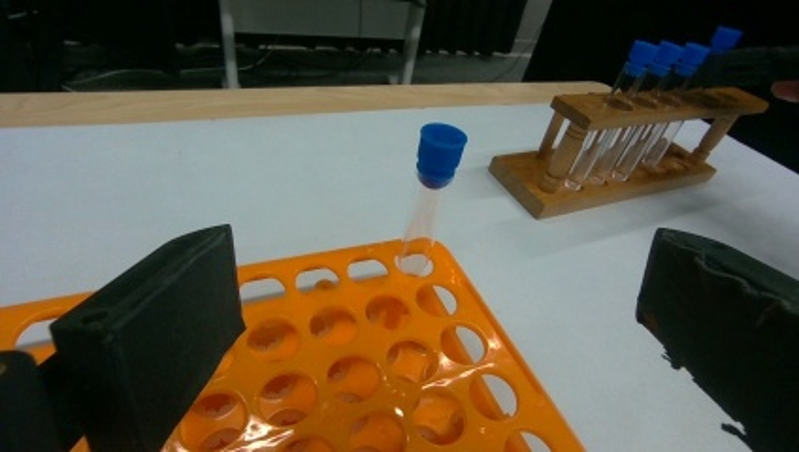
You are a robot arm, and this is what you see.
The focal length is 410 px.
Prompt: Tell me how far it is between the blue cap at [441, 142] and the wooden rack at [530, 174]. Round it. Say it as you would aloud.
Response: eight inches

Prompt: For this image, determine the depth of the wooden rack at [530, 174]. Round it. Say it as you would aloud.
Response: thirteen inches

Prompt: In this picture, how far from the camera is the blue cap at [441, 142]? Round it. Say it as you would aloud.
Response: six inches

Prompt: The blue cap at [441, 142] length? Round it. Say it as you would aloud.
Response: one inch

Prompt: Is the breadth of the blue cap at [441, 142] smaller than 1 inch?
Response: yep

